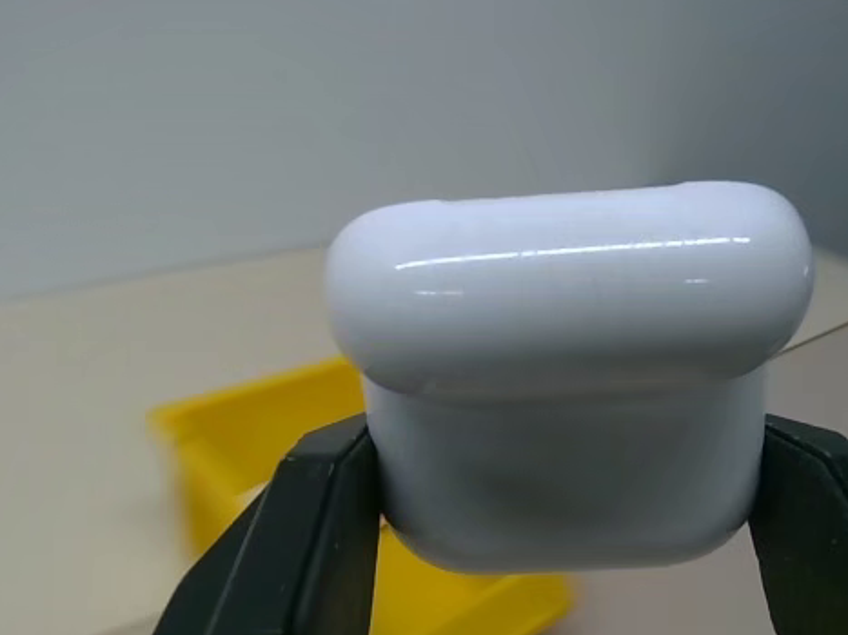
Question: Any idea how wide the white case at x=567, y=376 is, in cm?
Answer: 4.4

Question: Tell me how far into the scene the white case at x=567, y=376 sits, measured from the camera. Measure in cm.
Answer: 7.4

